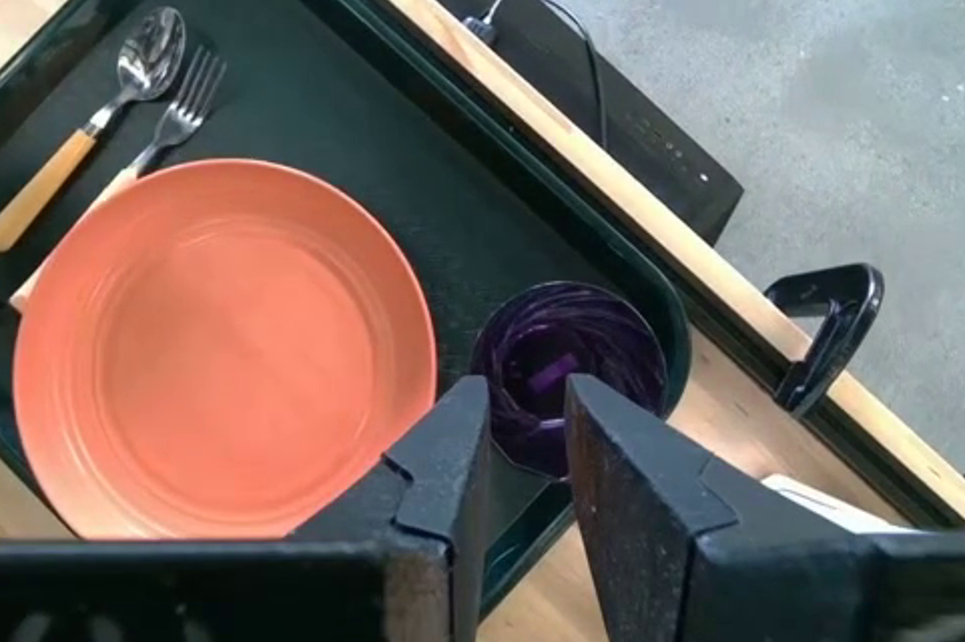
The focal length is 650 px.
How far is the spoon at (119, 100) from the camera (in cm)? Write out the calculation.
True size ≈ 18.2 cm
Endpoints: (15, 242), (181, 16)
Size in pixels = √((181 − 15)² + (242 − 16)²) = 280 px
Depth = focal length × true size / size in pixels = 650 × 18.2 / 280 = 42.2 cm
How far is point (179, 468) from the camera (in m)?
0.400
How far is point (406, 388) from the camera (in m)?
0.386
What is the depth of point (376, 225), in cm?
37.7
